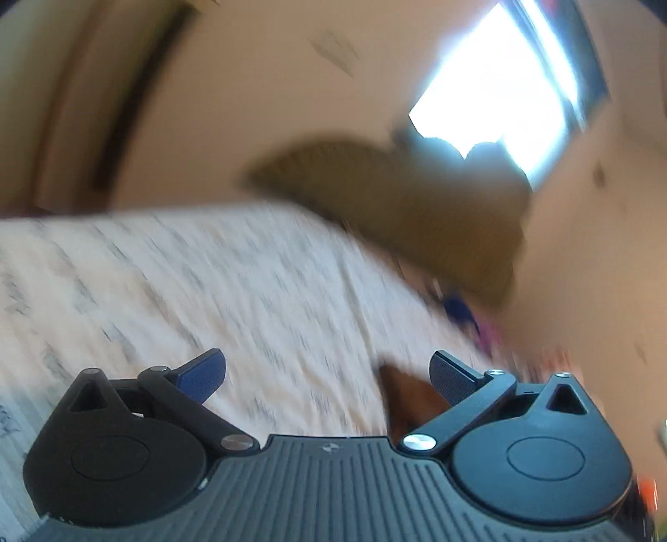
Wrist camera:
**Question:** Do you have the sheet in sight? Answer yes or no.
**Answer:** Yes

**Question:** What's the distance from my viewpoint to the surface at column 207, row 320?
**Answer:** 30.7 cm

